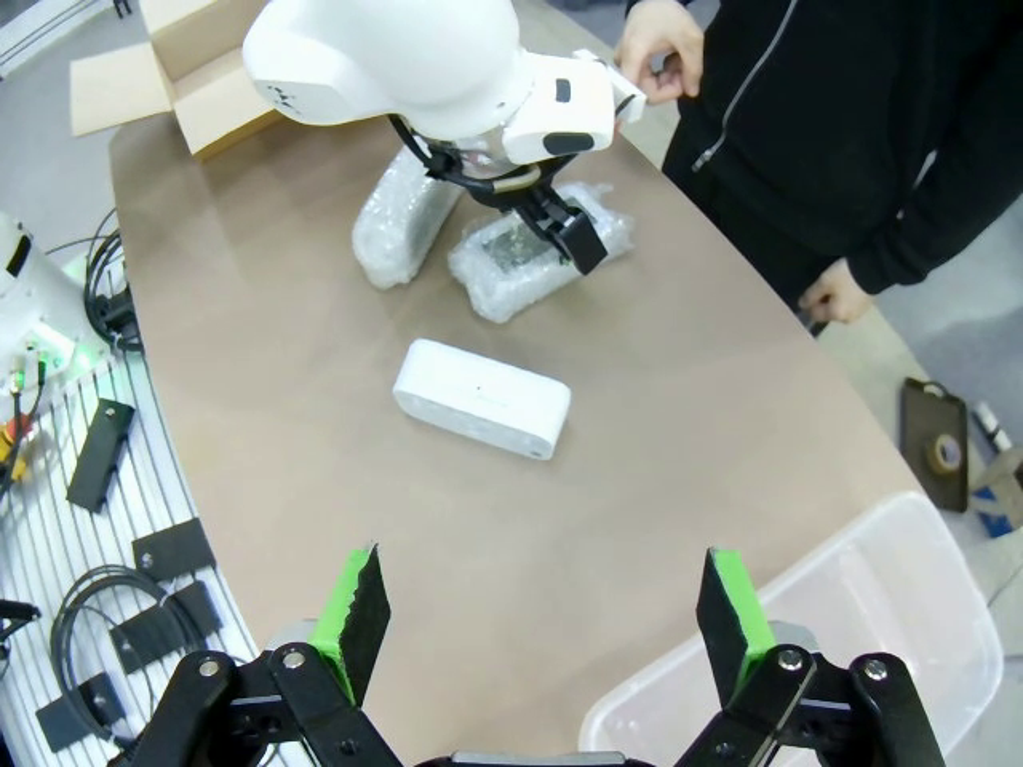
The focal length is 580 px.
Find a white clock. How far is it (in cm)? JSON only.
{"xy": [483, 398], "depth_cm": 43.4}
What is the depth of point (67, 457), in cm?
62.1
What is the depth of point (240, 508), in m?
0.467
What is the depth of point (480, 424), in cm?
45.0
